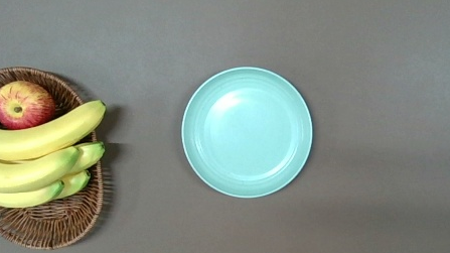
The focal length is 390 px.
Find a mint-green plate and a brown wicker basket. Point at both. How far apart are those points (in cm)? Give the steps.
Mint-green plate: pixel (248, 120), depth ≈ 61.1 cm
Brown wicker basket: pixel (55, 224), depth ≈ 63.2 cm
Difference across the image ≈ 35.6 cm
Depth difference = 63.2 - 61.1 = 2.1 cm
Total distance = √(difference across the image² + depth difference²) = √(35.6² + 2.1²) = 35.7 cm
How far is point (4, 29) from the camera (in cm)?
58.2
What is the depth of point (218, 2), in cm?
58.2
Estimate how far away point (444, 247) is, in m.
0.661
